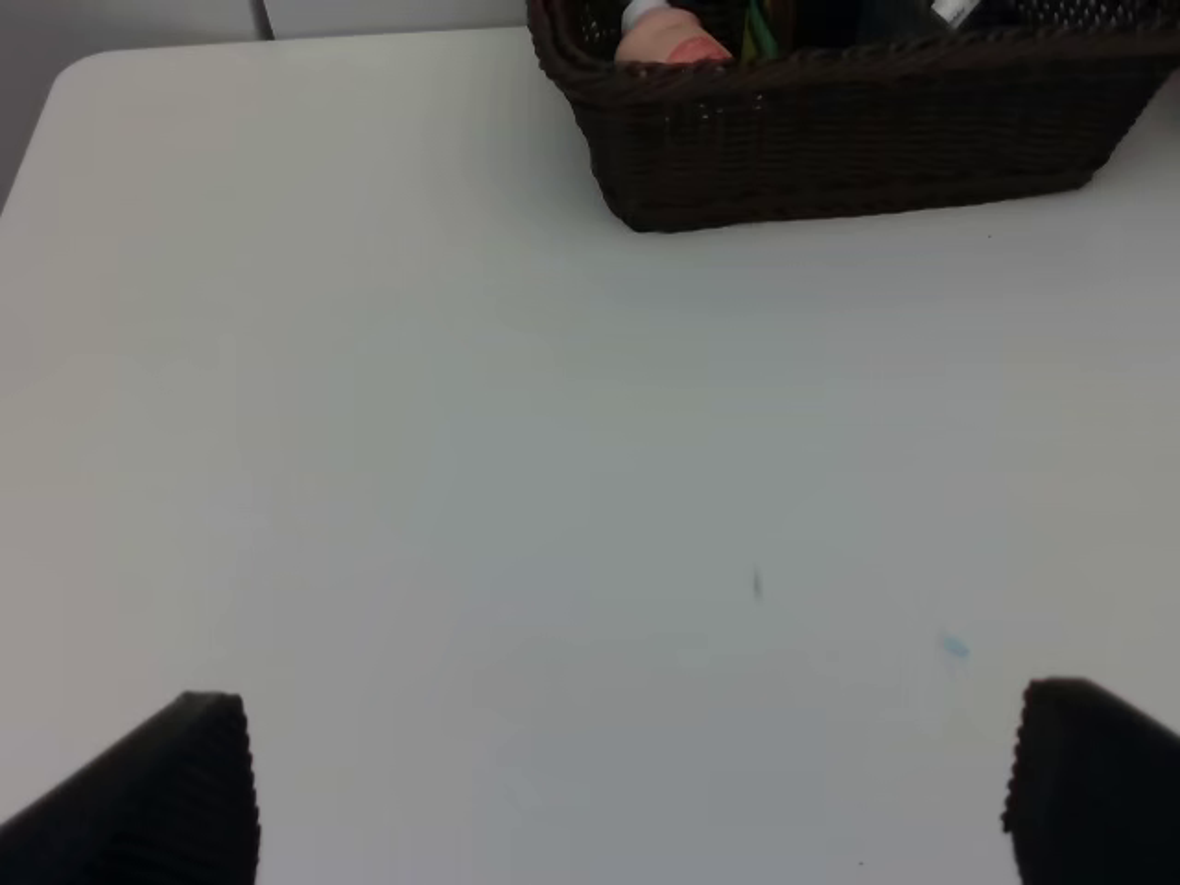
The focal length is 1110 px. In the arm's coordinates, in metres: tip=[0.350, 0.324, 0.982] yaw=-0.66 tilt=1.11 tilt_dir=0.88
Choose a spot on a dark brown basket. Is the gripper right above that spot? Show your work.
Dark brown basket: pixel (847, 139)
Spot straight below the gripper: below the picture
Error right in the picture: about 0.110 m
Error up in the picture: about 0.342 m
Picture right, in the arm's axes = (cos(yaw), sin(yaw)) = (cos(-0.66), sin(-0.66)) = (0.790, -0.613)
Picture up, in the arm's axes = (-sin(yaw), cos(yaw)) = (0.613, 0.790)
Move = error right * picture right + error up * picture up = 0.110 * (0.790, -0.613) + 0.342 * (0.613, 0.790) = (0.297, 0.203) m
Target = tip + move = (0.350, 0.324) + (0.297, 0.203) = (0.647, 0.527) m
Distance to move = sqrt(0.297^2 + 0.203^2) = 0.360 m
Lined up (within 0.02 m)? 0.360 >= 0.02, so no
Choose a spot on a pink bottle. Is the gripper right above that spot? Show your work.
Pink bottle: pixel (670, 32)
Spot straight below the gripper: below the picture
Error right in the picture: about 0.038 m
Error up in the picture: about 0.398 m
Picture right, in the arm's axes = (cos(yaw), sin(yaw)) = (cos(-0.66), sin(-0.66)) = (0.790, -0.613)
Picture up, in the arm's axes = (-sin(yaw), cos(yaw)) = (0.613, 0.790)
Move = error right * picture right + error up * picture up = 0.038 * (0.790, -0.613) + 0.398 * (0.613, 0.790) = (0.274, 0.291) m
Target = tip + move = (0.350, 0.324) + (0.274, 0.291) = (0.624, 0.615) m
Distance to move = sqrt(0.274^2 + 0.291^2) = 0.400 m
Lined up (within 0.02 m)? 0.400 >= 0.02, so no
